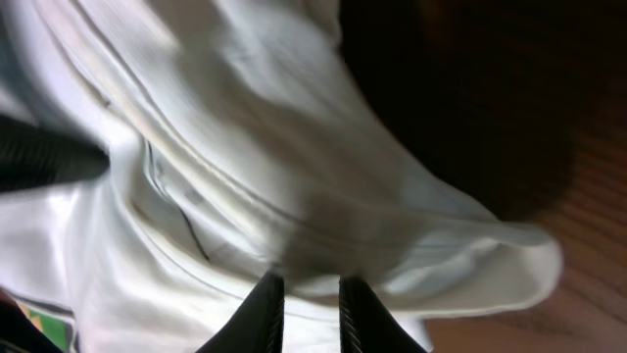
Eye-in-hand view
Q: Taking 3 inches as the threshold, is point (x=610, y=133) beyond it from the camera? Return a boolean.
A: true
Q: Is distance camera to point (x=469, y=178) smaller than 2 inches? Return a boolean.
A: false
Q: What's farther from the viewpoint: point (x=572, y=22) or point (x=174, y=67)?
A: point (x=174, y=67)
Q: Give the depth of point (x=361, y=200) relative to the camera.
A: 4.2 inches
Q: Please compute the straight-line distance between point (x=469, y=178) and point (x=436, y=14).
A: 2.1 inches
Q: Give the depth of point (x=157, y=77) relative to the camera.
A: 4.1 inches
